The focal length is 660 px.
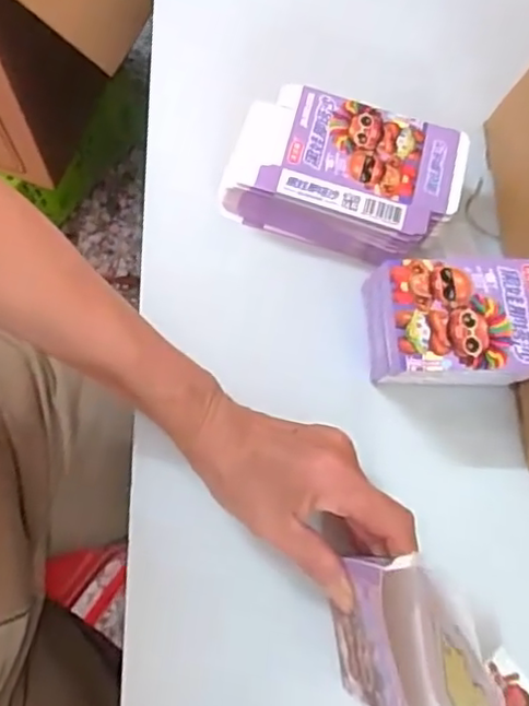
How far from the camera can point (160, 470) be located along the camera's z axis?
433mm

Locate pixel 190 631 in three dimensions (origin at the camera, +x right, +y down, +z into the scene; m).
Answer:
(-0.049, 0.159, 0.436)

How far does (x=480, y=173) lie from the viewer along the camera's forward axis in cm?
50.2

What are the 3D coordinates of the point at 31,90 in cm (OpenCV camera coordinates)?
(-40.6, -45.6, 104.0)

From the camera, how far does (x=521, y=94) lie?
0.451 m

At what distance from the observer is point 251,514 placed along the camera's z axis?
38.6 centimetres

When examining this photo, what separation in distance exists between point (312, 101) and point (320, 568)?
0.953 ft

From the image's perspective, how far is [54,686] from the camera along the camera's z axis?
512mm

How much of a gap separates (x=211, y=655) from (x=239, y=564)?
0.052m

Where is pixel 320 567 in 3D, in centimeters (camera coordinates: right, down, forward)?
(2.6, 10.7, 38.7)

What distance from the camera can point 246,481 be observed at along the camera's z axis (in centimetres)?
38.4

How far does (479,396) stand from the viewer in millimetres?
463

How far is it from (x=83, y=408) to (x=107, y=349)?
183 mm

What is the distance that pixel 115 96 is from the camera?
108.1 centimetres

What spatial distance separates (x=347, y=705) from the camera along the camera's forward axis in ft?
1.387
